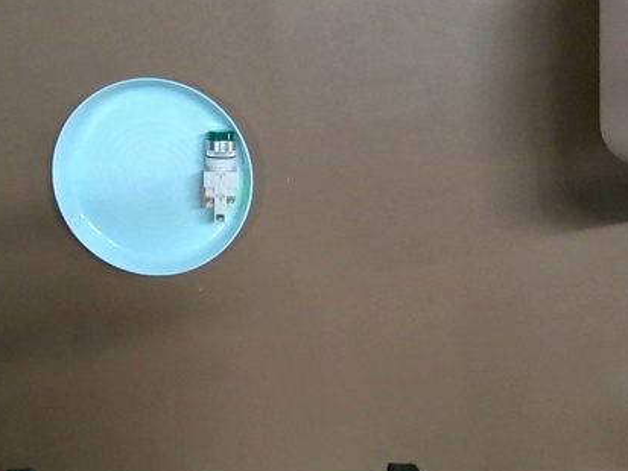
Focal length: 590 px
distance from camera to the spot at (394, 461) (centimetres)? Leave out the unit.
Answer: 67.4
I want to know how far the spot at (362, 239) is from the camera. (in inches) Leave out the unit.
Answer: 23.2
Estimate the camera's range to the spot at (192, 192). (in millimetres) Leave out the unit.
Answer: 554
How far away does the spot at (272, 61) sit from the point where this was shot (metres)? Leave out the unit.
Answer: 0.531
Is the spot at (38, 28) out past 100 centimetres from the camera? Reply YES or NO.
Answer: NO
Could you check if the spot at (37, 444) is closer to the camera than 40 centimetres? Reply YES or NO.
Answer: NO
